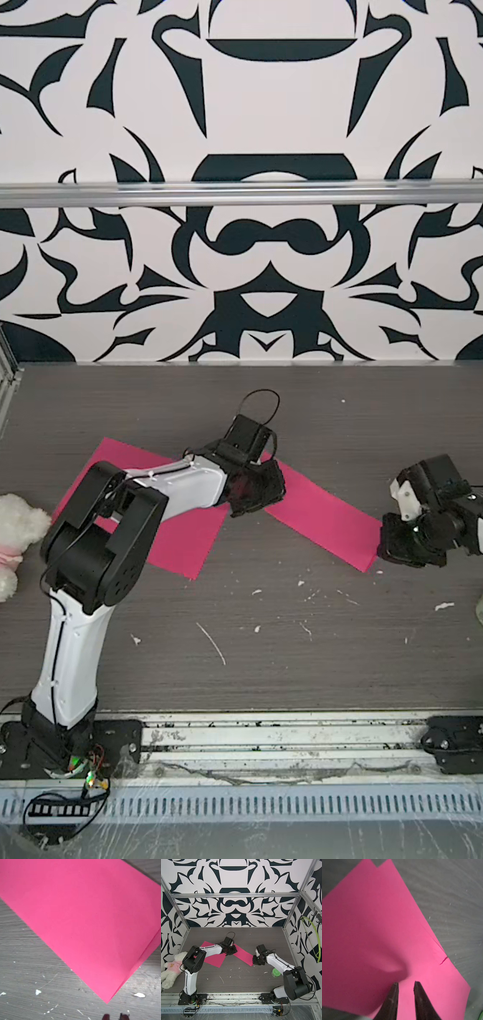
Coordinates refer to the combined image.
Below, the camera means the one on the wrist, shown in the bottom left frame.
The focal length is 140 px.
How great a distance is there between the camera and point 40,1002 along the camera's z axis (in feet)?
0.71

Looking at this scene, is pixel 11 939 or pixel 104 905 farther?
pixel 11 939

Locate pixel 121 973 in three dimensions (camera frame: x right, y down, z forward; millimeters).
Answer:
(40, 32, 137)

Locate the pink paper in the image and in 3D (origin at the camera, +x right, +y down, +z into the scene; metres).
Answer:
[76,898], at (-0.003, -0.037, 0.144)

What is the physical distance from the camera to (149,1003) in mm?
127

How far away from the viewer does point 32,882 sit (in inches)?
6.65

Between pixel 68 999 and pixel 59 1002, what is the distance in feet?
0.06

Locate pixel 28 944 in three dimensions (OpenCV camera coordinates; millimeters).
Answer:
(-59, 5, 200)

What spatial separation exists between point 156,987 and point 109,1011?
2.42 inches

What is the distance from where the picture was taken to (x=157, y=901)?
0.10 meters

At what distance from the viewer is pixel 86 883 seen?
135 mm

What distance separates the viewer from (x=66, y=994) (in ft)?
0.61

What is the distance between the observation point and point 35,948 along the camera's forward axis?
19.5 centimetres

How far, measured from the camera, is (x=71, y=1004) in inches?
7.27

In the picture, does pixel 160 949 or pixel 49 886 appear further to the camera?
pixel 49 886

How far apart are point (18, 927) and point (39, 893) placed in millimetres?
56

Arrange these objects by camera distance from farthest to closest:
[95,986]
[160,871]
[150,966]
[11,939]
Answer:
1. [11,939]
2. [95,986]
3. [150,966]
4. [160,871]
